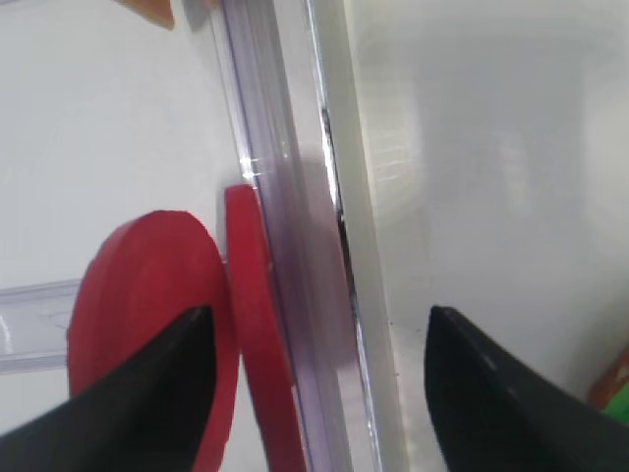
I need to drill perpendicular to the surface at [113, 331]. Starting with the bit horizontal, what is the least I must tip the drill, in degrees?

27°

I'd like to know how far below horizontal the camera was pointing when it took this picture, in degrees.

74°

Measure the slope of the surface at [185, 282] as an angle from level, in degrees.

90°

